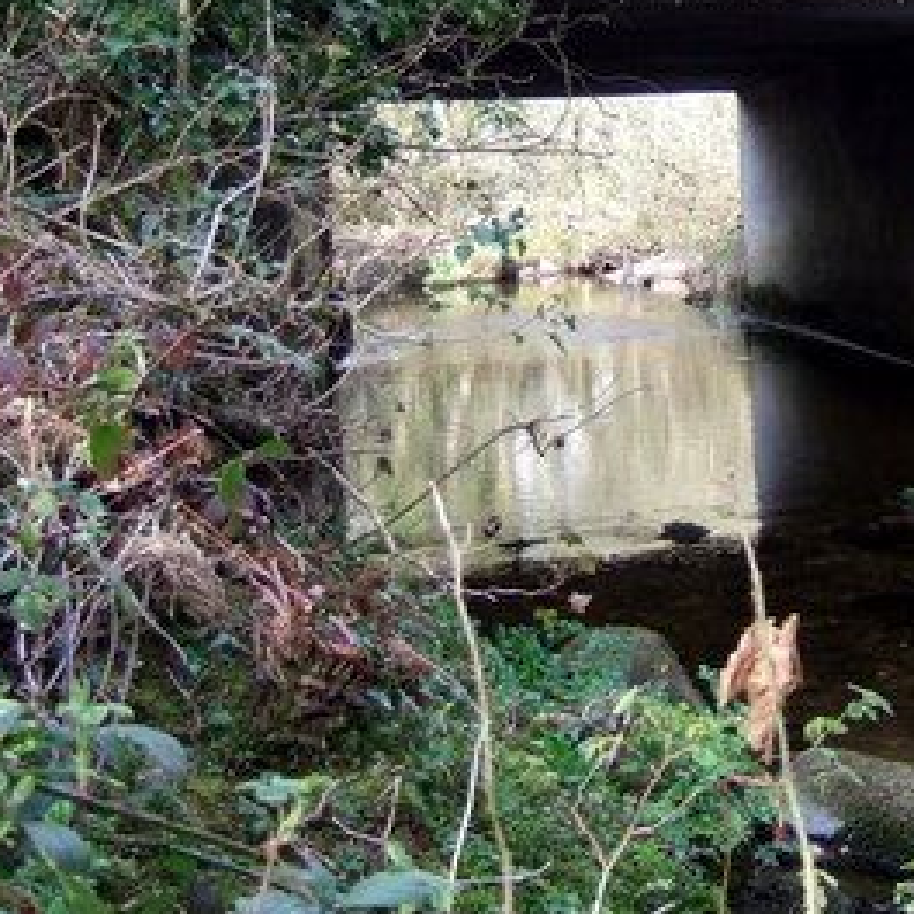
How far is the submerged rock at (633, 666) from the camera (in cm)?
463.7
